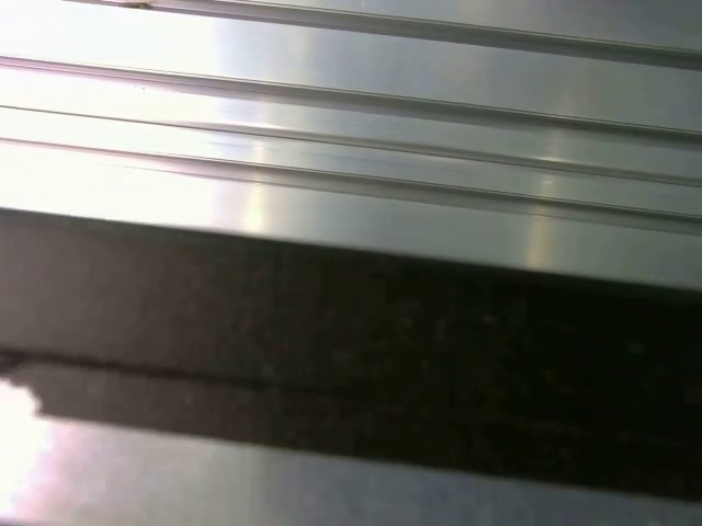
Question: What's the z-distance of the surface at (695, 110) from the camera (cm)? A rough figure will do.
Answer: Around 19 centimetres

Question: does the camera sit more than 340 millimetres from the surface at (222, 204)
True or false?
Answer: False

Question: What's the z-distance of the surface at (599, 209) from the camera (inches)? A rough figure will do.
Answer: Around 8 inches

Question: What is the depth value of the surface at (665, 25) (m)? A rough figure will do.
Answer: Around 0.20 metres

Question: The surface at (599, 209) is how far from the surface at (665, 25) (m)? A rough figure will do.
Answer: Around 0.09 metres

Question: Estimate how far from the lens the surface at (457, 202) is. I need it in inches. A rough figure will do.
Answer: Around 8 inches

